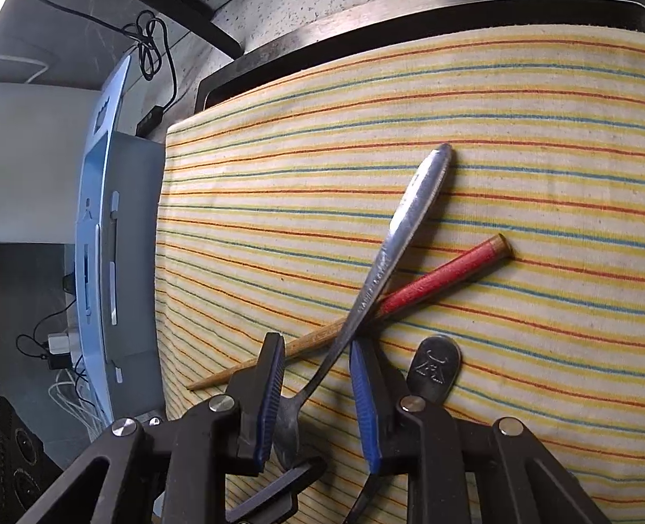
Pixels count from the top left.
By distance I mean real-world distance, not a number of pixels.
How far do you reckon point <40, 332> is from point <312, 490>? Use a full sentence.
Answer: Between point <40, 332> and point <312, 490>, the distance is 844 millimeters.
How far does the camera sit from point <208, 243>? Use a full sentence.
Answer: In camera coordinates, point <208, 243> has a depth of 187 millimeters.
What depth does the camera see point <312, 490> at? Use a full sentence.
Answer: The z-distance from the camera to point <312, 490> is 141 millimeters.
